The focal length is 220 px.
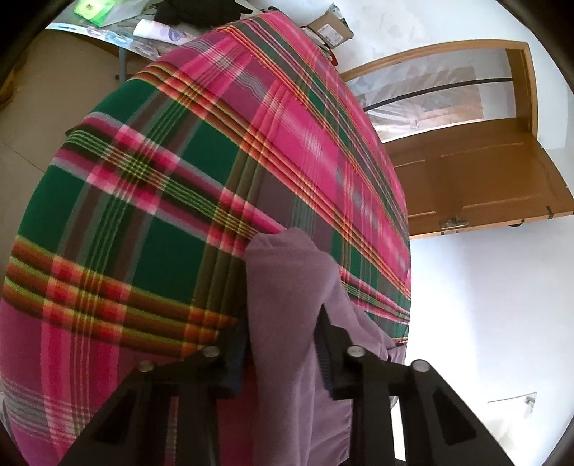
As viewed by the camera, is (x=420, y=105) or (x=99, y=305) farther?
(x=420, y=105)

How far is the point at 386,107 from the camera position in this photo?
4.528 feet

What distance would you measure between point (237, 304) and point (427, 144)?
1912mm

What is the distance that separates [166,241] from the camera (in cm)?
10.6

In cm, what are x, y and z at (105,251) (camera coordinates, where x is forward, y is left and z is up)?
(7.9, 8.4, -0.1)

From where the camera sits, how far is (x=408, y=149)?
4.869ft

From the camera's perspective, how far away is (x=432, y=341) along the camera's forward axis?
1.065m

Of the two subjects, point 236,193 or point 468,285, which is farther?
point 468,285

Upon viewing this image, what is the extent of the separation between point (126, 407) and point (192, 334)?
0.210 feet

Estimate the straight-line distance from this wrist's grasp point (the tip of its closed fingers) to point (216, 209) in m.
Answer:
0.074

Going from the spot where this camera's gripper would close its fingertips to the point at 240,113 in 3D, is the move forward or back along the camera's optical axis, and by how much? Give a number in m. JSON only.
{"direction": "forward", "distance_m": 0.025}

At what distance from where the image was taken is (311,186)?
22.2 centimetres

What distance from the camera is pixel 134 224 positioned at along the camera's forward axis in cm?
9.2

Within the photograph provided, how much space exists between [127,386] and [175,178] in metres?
0.108

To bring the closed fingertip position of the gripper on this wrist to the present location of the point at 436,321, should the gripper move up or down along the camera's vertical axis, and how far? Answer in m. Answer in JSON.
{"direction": "down", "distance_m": 0.410}

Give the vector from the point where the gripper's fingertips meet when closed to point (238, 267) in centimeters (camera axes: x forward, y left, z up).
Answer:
(1.0, 3.0, 2.3)

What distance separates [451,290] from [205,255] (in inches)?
58.35

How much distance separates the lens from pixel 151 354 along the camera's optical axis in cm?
8.9

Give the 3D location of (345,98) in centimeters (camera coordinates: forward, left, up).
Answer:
(39.2, -13.1, 33.2)

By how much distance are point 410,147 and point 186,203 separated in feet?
6.292

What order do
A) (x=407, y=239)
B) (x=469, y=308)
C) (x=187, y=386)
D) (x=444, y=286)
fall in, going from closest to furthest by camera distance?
(x=187, y=386) < (x=407, y=239) < (x=469, y=308) < (x=444, y=286)

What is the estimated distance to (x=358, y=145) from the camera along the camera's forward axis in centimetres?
37.9

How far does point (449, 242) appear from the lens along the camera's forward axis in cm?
120.2

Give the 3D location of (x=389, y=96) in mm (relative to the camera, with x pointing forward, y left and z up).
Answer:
(1279, -806, 1186)

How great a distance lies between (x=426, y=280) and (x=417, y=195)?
0.560 meters

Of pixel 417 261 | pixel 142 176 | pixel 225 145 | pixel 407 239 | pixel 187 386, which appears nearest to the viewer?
pixel 187 386

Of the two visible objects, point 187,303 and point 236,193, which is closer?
point 187,303
